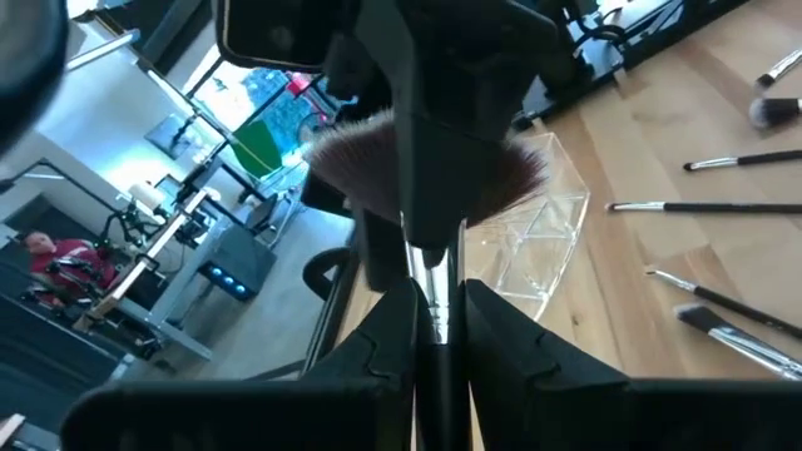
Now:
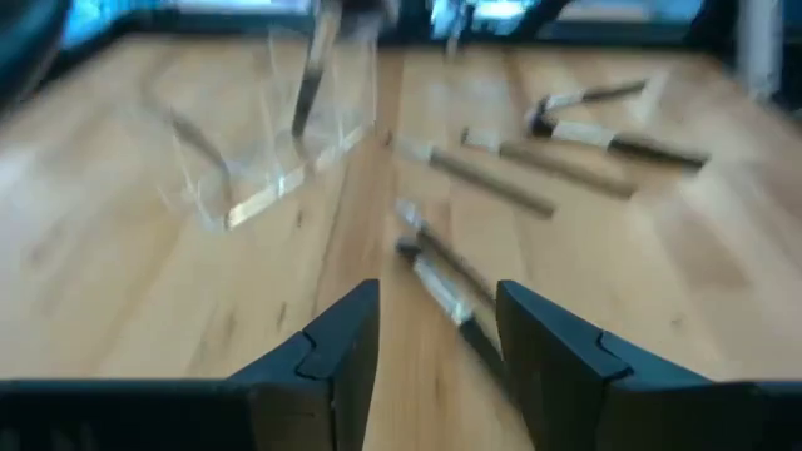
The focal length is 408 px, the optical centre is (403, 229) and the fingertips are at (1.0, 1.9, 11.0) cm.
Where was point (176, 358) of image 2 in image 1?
out of view
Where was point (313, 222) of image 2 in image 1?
[588, 319]
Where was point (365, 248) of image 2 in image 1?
[650, 330]
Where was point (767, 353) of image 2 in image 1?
out of view
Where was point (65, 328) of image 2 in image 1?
out of view
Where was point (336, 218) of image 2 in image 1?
[608, 311]
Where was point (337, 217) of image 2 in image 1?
[608, 310]
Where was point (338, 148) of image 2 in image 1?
[573, 240]
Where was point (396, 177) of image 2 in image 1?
[639, 242]
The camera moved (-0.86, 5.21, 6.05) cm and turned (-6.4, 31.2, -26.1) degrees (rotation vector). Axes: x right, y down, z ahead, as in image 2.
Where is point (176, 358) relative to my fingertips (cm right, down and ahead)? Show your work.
Same point in image 1: out of view, so can't triangulate
Depth by eye ≈ 20.1 cm
Right of the camera ≈ -11.4 cm
Down from the camera ≈ 6.5 cm
From the fingertips = (right, down, depth) - fingertips = (-11.4, 6.5, 20.1) - (1.0, 1.9, 11.0) = (-12.4, 4.6, 9.1) cm
Is that point where the fingertips would close? no
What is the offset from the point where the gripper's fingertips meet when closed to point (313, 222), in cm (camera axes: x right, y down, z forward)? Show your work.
Same point in image 1: (588, 319)
Lens distortion: small
Corrected for the turn = (588, 319) rotated by (6.4, -31.2, 26.1) degrees = (317, 286)
Shift in y = 286 - 222 = 64 px
Pixels from centre = 286 - 229 = 57 px
Depth = (focal length · move down - pixels from centre · move ahead) / shift = (408 · 5.21 - 57 · 6.05) / 64 = (2125.68 - 344.85) / 64 = 1780.83 / 64 = 27.8 cm
Right of the camera = (x - centre x) · depth / focal length = (313 - 403) · 27.8 / 408 = -6.1 cm
Down from the camera = (y - centre y) · depth / focal length = (222 - 229) · 27.8 / 408 = -0.5 cm
From the fingertips = (right, down, depth) - fingertips = (-6.1, -0.5, 27.8) - (1.0, 1.9, 11.0) = (-7.1, -2.4, 16.8) cm
Is that point where the fingertips would close? no
